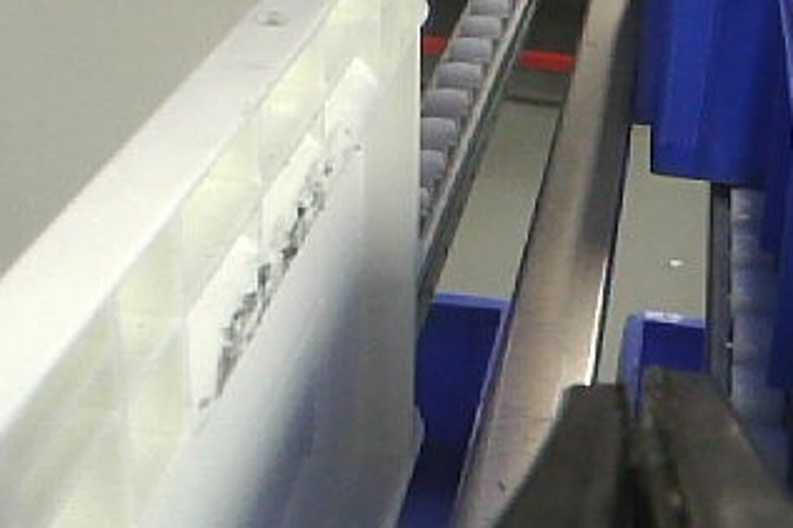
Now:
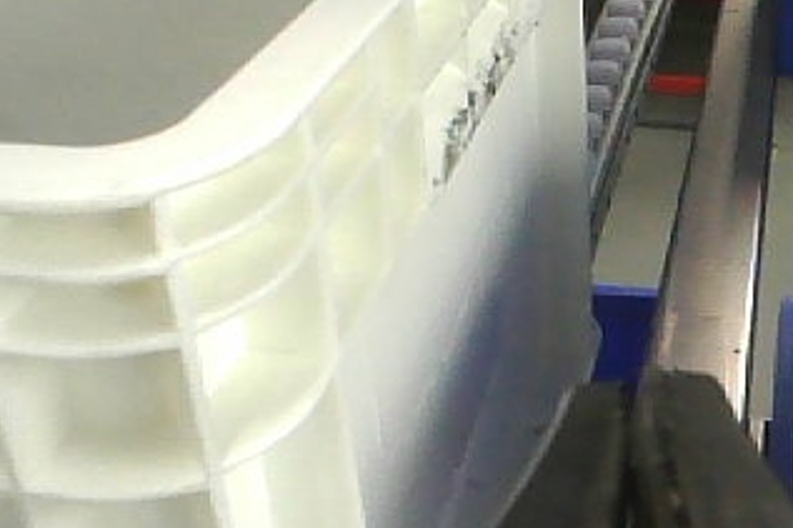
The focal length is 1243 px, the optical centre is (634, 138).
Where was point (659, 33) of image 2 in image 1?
[515, 52]
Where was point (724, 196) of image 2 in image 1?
[567, 269]
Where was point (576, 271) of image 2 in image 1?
[398, 365]
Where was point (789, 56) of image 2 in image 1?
[646, 106]
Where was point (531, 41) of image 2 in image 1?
[356, 154]
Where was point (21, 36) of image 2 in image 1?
out of view
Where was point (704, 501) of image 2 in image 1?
on the gripper
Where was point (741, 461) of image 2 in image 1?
on the gripper
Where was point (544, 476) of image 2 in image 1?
on the gripper
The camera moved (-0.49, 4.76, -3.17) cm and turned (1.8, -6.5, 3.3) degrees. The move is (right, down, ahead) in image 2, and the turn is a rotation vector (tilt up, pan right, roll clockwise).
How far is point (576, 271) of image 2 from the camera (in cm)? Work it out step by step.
Match in image 1: (398, 365)
Lens distortion: small
Without the rotation = (398, 365) rotated by (-1.8, 6.5, -3.3) degrees = (555, 411)
Disparity in y = 411 - 271 = 140 px
Pixels from centre = 411 - 138 = 273 px
Depth = (focal length · move down - pixels from centre · move ahead) / disparity = (1243 · 4.76 - 273 · (-3.17)) / 140 = (5916.68 - (-865.41)) / 140 = 6782.09 / 140 = 48.4 cm
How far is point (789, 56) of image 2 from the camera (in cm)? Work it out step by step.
Match in image 1: (646, 106)
Lens distortion: small
Without the rotation = (646, 106) rotated by (-1.8, 6.5, -3.3) degrees = (787, 140)
Disparity in y = 140 - 56 = 84 px
Pixels from centre = 140 - 138 = 2 px
Depth = (focal length · move down - pixels from centre · move ahead) / disparity = (1243 · 4.76 - 2 · (-3.17)) / 84 = (5916.68 - (-6.34)) / 84 = 5923.02 / 84 = 70.5 cm
